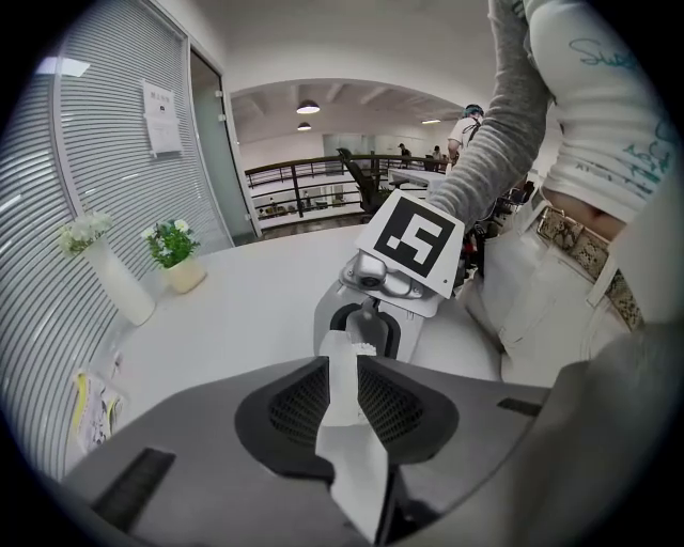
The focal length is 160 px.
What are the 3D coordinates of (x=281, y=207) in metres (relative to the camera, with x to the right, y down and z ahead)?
(-1.169, -1.270, 2.837)

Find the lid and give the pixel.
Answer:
(345,390)

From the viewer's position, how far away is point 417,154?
3.839 m

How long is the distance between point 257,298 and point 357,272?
260mm

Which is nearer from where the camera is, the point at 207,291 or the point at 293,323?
the point at 293,323

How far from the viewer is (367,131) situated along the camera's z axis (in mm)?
3417

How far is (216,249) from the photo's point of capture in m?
1.177

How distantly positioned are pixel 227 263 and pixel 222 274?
55mm

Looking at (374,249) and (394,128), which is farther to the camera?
(394,128)

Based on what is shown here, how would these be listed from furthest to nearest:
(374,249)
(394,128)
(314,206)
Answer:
1. (394,128)
2. (314,206)
3. (374,249)

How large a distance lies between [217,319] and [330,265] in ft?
0.874

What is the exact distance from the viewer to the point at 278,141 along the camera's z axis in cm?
330.1

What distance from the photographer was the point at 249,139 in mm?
3028

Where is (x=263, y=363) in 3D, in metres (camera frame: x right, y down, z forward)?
(-0.115, 0.130, 0.201)

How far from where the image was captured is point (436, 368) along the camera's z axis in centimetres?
18.1

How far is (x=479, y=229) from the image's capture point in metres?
0.217

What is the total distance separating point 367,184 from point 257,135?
149.44 inches

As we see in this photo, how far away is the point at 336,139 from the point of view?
3453 mm
